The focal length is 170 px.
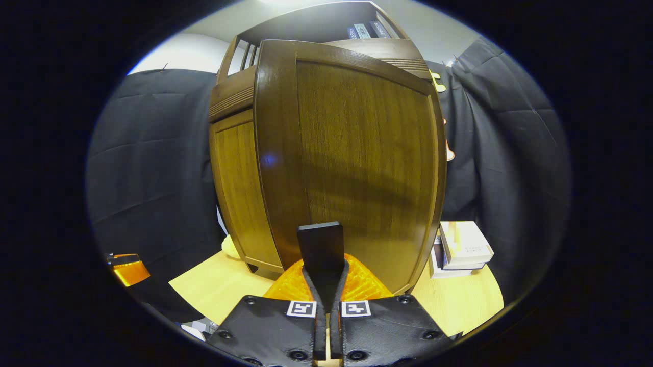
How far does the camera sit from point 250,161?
34.3 centimetres

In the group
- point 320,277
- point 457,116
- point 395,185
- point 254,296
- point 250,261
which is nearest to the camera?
point 254,296

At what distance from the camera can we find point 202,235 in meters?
0.85

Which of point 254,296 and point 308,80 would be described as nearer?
point 254,296

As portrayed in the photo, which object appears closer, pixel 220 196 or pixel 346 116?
pixel 346 116

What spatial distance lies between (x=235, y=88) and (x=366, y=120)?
37.6cm

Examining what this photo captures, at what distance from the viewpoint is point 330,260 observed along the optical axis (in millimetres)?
115

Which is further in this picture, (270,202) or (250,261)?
(250,261)

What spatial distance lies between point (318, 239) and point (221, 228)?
3.675 feet

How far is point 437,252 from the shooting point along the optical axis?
458mm

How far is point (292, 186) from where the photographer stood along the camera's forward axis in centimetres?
14.7

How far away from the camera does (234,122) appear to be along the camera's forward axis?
1.074ft

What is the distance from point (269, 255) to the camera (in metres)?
0.42

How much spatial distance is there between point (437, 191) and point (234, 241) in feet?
1.89

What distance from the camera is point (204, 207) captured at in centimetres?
85.2

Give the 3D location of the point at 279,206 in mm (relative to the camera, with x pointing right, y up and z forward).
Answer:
(-43, -20, 142)

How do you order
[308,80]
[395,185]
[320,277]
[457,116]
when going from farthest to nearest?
1. [457,116]
2. [395,185]
3. [308,80]
4. [320,277]

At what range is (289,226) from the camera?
0.487 feet

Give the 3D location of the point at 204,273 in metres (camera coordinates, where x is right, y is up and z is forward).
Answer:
(-0.502, -0.397, 0.431)

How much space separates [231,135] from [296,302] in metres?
0.41

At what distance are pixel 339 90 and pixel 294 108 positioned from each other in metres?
0.06

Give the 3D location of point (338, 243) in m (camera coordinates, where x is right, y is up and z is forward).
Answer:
(0.008, -0.048, 0.116)

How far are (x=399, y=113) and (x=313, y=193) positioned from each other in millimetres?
160
